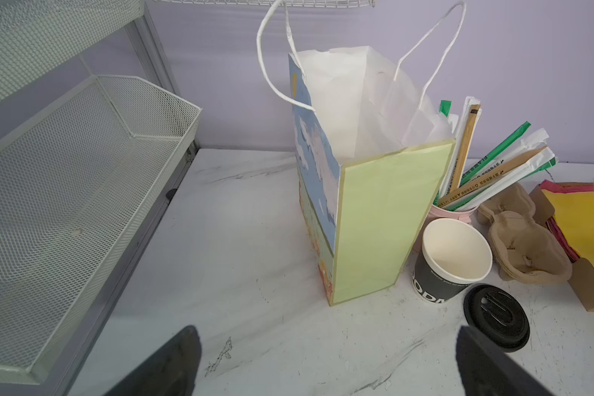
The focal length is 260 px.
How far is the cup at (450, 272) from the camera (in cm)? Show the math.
True size ≈ 11.1 cm
Edge pixels: (443, 302), (464, 223)
Apparent size = sqrt((464 - 443)^2 + (302 - 223)^2) = 82 px
Depth = focal length * true size / apparent size = 260 * 11.1 / 82 = 35.2 cm
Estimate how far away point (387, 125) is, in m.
0.332
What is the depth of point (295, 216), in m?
0.500
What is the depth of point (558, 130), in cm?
59.8
